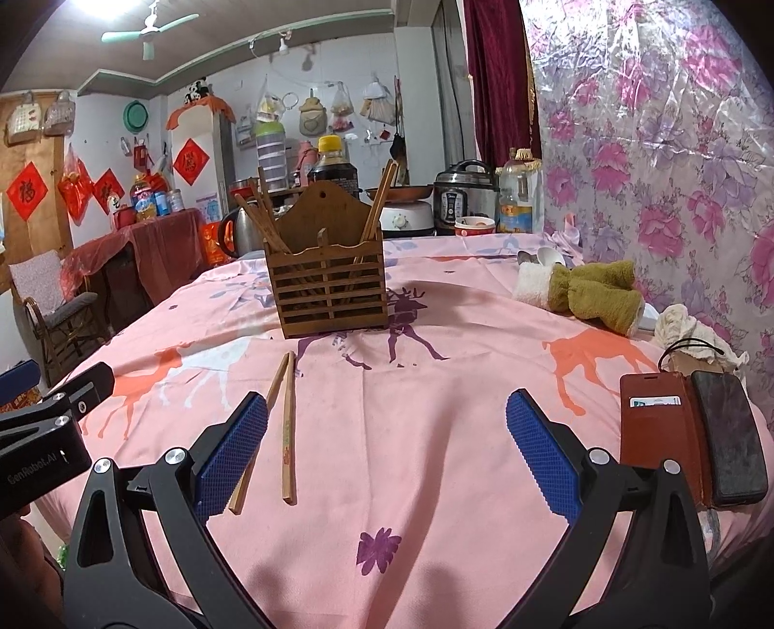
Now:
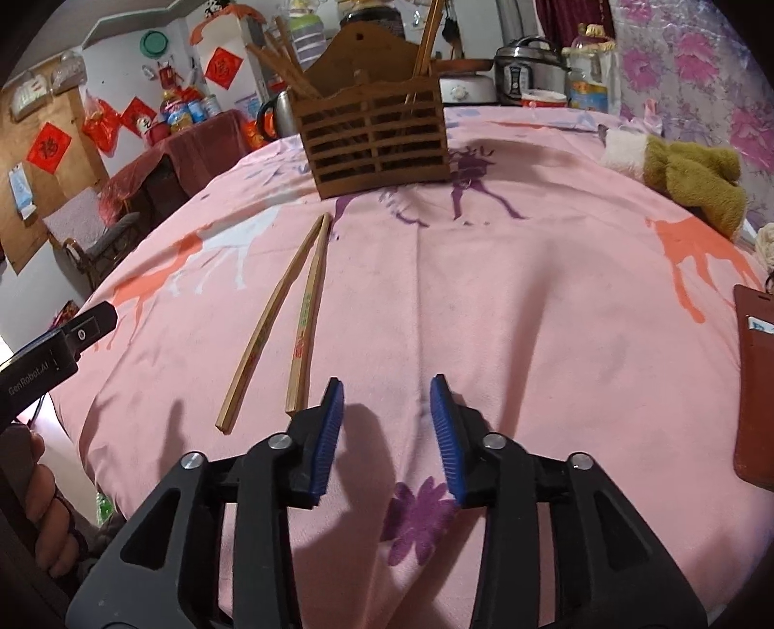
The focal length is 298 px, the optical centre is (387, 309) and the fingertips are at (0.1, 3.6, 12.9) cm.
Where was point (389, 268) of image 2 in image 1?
[343, 403]
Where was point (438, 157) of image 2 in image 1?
[378, 307]
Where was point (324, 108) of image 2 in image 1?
[292, 262]
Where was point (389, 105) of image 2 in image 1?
[342, 265]
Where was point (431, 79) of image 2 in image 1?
[376, 243]
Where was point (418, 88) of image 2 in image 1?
[365, 252]
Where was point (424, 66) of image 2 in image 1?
[372, 232]
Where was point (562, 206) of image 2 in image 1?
[474, 344]
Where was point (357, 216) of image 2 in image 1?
[316, 356]
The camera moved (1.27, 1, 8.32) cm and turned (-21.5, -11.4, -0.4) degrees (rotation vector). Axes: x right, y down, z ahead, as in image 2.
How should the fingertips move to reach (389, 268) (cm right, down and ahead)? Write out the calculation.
In image 1: (343, 403)
Lens distortion: too large to triangulate
Depth ≈ 19.5 cm
Right of the camera = (x - centre x) × depth / focal length = (389 - 387) × 19.5 / 298 = 0.1 cm
Down from the camera = (y - centre y) × depth / focal length = (268 - 309) × 19.5 / 298 = -2.7 cm
Offset = (right, down, depth) - fingertips = (0.1, -2.7, 19.5) - (0.1, 3.6, 12.9) = (0.0, -6.3, 6.6) cm
If I closed now, would that point be between the fingertips? no
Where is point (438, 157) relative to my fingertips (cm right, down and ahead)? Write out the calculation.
In image 1: (378, 307)
Lens distortion: too large to triangulate
Depth ≈ 26.8 cm
Right of the camera ≈ 5.1 cm
Down from the camera ≈ -15.3 cm
Offset = (right, down, depth) - fingertips = (5.1, -15.3, 26.8) - (0.1, 3.6, 12.9) = (5.0, -18.9, 13.9) cm
If I closed now, would that point be between the fingertips? no
